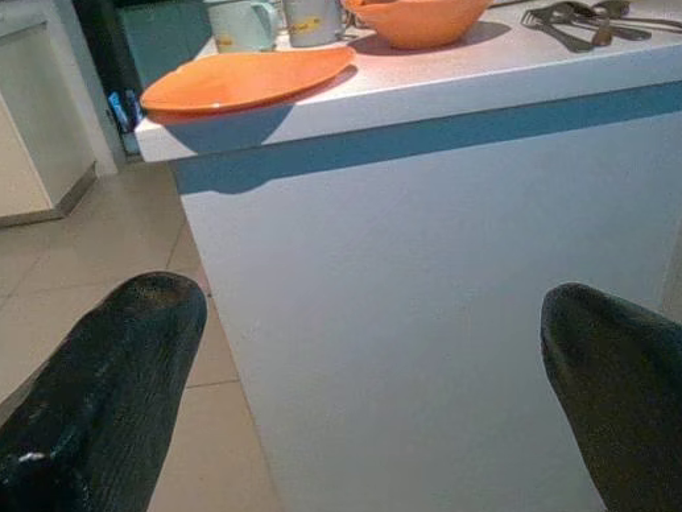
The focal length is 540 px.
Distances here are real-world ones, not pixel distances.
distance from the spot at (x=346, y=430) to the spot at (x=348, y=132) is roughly 44.1 cm
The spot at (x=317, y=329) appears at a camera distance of 65.9 cm.
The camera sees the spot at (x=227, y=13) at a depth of 68.3 cm.
